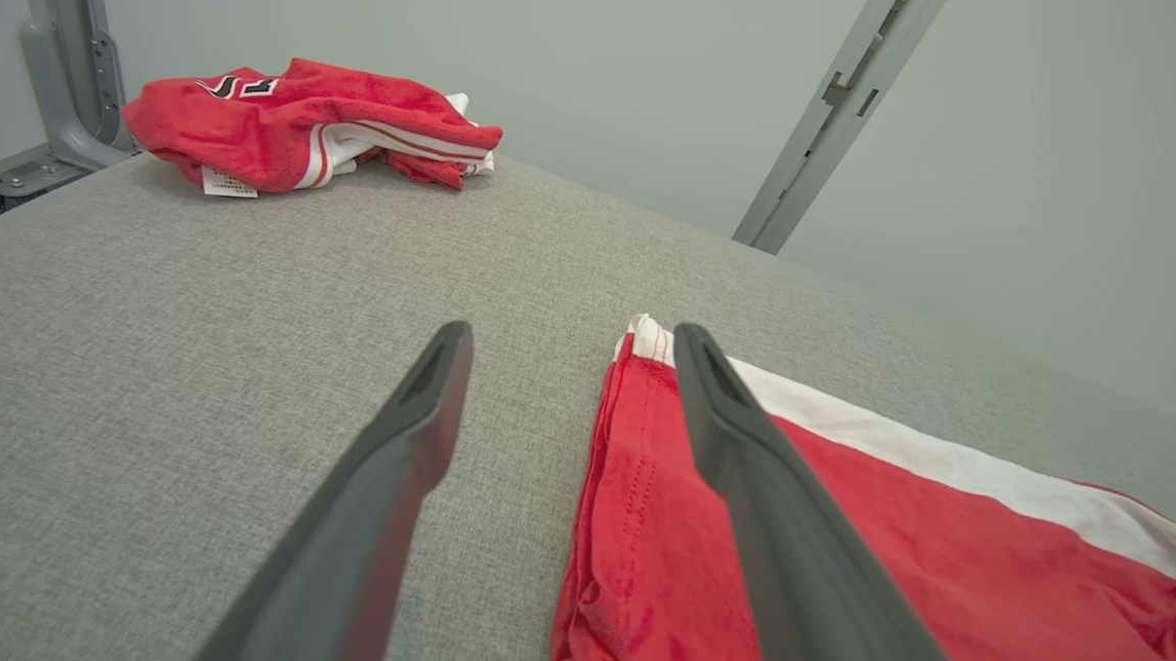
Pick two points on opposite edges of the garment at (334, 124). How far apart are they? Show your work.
Actual size ≈ 19.2 cm
Endpoints: (129, 128), (470, 122)
Apparent size = √((470 - 129)² + (128 - 122)²) = 341 px
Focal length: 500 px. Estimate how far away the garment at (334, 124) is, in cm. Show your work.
Depth = focal length · actual size / apparent size = 500 · 19.2 / 341 = 28.2 cm
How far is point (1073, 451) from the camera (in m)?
0.324
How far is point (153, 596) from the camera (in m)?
0.136
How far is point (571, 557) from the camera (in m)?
0.174
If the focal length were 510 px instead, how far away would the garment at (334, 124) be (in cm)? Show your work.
Depth = focal length · actual size / apparent size = 510 · 19.2 / 341 = 28.7 cm
